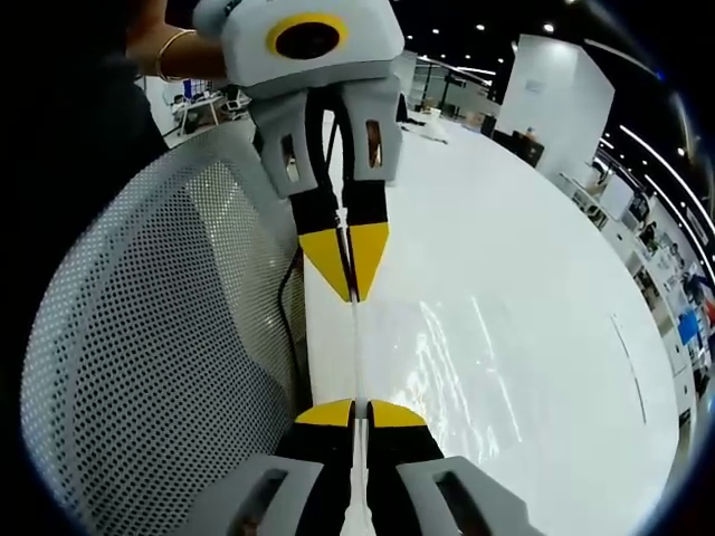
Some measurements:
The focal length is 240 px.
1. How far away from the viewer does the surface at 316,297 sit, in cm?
22.6 cm
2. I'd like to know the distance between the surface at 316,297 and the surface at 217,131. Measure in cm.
20.2 cm
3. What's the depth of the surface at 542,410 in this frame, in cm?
16.7 cm
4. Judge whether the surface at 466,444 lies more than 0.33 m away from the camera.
no
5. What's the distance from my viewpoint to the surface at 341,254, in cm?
12.8 cm
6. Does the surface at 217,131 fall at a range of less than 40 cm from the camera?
yes
